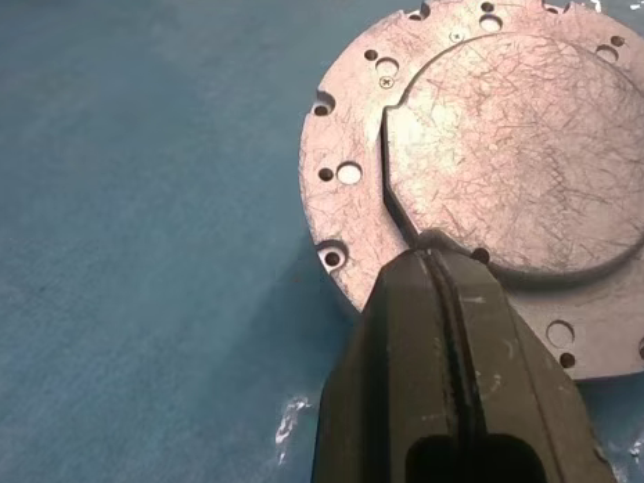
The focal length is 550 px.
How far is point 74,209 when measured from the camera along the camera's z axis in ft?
0.569

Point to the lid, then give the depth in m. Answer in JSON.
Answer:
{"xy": [532, 154], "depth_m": 0.109}

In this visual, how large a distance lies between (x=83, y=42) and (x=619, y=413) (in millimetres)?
263

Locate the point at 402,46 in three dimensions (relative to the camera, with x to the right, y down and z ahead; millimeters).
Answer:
(19, -47, 127)

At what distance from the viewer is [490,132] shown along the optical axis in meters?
0.112

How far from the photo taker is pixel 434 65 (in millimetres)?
120

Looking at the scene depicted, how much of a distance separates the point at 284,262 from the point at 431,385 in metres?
0.094

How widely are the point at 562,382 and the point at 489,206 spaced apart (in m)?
0.048

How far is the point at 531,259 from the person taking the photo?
0.101m

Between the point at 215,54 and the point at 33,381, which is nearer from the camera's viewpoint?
the point at 33,381

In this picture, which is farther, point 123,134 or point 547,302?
point 123,134

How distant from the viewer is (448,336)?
7.0 cm

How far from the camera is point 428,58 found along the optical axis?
0.410 ft

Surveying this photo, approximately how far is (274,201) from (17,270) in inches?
2.92

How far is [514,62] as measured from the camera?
4.67 inches

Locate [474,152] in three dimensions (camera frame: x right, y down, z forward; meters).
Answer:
(0.032, -0.018, 0.110)

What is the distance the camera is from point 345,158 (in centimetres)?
11.6

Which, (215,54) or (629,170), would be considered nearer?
(629,170)
